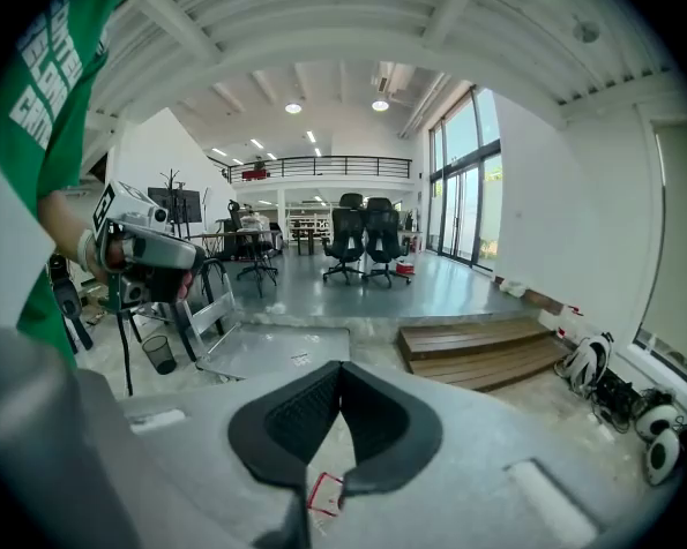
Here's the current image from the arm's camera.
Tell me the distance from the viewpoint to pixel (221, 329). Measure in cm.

roughly 160.3 cm

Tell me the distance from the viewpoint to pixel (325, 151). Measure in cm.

roughly 605.8 cm

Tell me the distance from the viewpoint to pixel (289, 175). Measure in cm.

roughly 601.9 cm

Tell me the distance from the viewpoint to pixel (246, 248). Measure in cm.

roughly 245.8 cm

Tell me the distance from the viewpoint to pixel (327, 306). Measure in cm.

roughly 173.6 cm

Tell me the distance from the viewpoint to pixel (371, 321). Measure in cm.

roughly 152.2 cm

